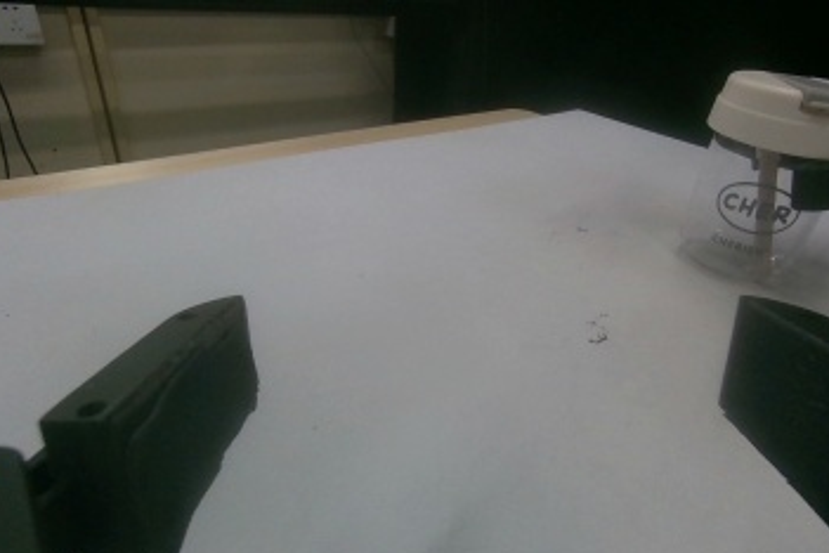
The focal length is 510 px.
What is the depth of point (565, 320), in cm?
26.9
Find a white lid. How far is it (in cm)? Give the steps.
Location: (801, 116)
Edge pixels: (792, 155), (803, 78)
Size in the image = √((803 − 792)² + (155 − 78)²) = 78 px
Physical size ≈ 4.3 cm
Distance from the camera = focal length × physical size ÷ size in the image = 510 × 4.3 ÷ 78 = 28.1 cm
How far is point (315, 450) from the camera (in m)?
0.18
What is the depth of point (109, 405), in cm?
6.0
